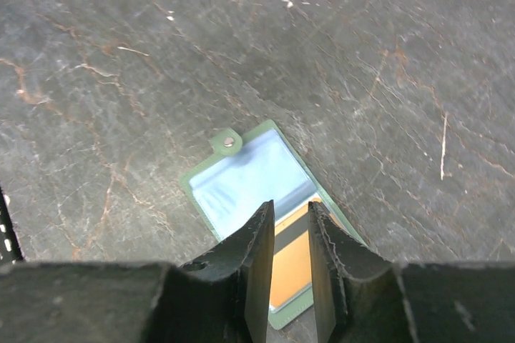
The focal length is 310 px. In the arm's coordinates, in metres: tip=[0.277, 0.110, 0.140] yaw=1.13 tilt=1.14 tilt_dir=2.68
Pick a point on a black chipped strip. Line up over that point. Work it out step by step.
Black chipped strip: at (6, 251)
Spot straight below the gripper: (286, 227)
Error right in the image: about -0.246 m
Error up in the image: about -0.021 m
Image right, in the arm's axes = (cos(yaw), sin(yaw)) = (cos(1.13), sin(1.13)) = (0.427, 0.904)
Image up, in the arm's axes = (-sin(yaw), cos(yaw)) = (-0.904, 0.427)
Move = error right * image right + error up * image up = -0.246 * (0.427, 0.904) + (-0.021) * (-0.904, 0.427) = (-0.086, -0.231) m
Goal = tip + move = (0.277, 0.110) + (-0.086, -0.231) = (0.191, -0.121) m
Distance to move = sqrt((-0.086)^2 + (-0.231)^2) = 0.246 m
Lined up before moving (within 0.02 m)? 0.246 >= 0.02, so no
